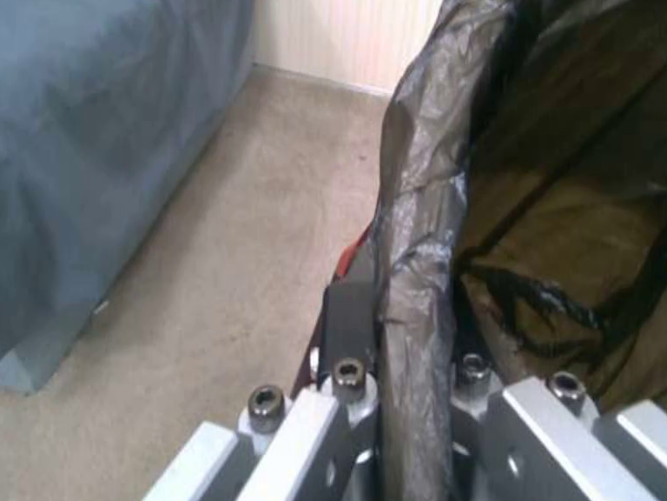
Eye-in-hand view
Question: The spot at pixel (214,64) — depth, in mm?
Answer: 744 millimetres

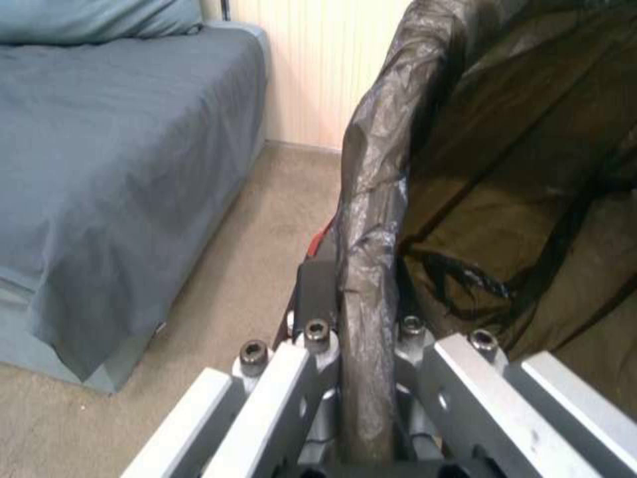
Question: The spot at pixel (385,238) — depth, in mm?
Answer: 105 millimetres

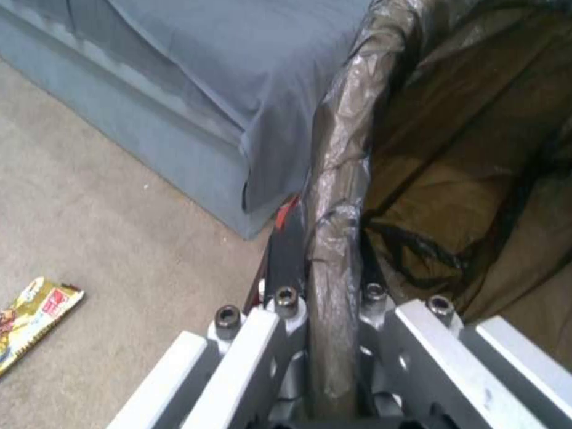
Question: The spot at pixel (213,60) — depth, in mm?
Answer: 475 millimetres

